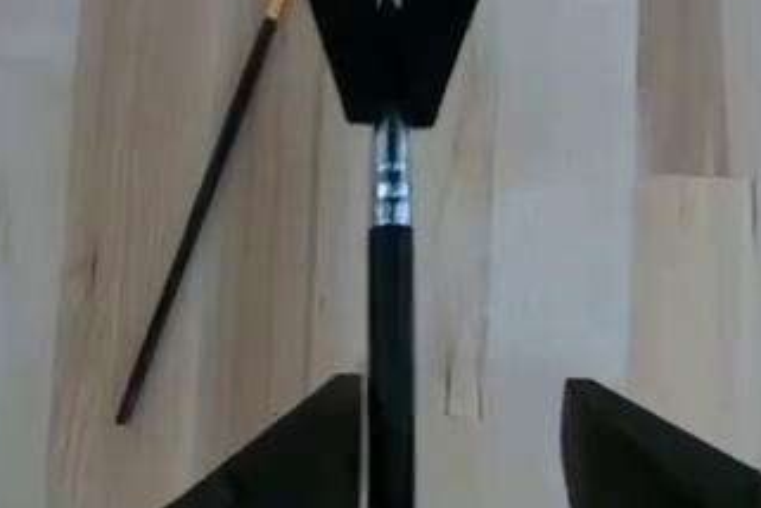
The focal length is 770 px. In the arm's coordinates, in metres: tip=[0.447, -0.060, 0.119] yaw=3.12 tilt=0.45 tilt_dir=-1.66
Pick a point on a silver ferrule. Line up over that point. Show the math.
Silver ferrule: at (394, 138)
Spot straight below the gripper: (411, 374)
Error right in the picture ≈ -0.011 m
Error up in the picture ≈ 0.037 m
Picture right, in the arm's axes = (cos(yaw), sin(yaw)) = (cos(3.12), sin(3.12)) = (-1.000, 0.022)
Picture up, in the arm's axes = (-sin(yaw), cos(yaw)) = (-0.022, -1.000)
Move = error right × picture right + error up × picture up = -0.011 × (-1.000, 0.022) + 0.037 × (-0.022, -1.000) = (0.010, -0.037) m
New position = tip + move = (0.447, -0.060) + (0.010, -0.037) = (0.457, -0.097) m
Distance to move = √(0.010² + (-0.037)²) = 0.038 m
Lined up to begin with (within 0.02 m)? 0.038 ≥ 0.02, so no
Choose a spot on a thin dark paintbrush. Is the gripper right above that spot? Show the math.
Thin dark paintbrush: at (188, 233)
Spot straight below the gripper: (411, 374)
Error right in the picture ≈ -0.069 m
Error up in the picture ≈ 0.043 m
Picture right, in the arm's axes = (cos(yaw), sin(yaw)) = (cos(3.12), sin(3.12)) = (-1.000, 0.022)
Picture up, in the arm's axes = (-sin(yaw), cos(yaw)) = (-0.022, -1.000)
Move = error right × picture right + error up × picture up = -0.069 × (-1.000, 0.022) + 0.043 × (-0.022, -1.000) = (0.068, -0.045) m
New position = tip + move = (0.447, -0.060) + (0.068, -0.045) = (0.515, -0.105) m
Distance to move = √(0.068² + (-0.045)²) = 0.082 m
Lined up (within 0.02 m)? 0.082 ≥ 0.02, so no
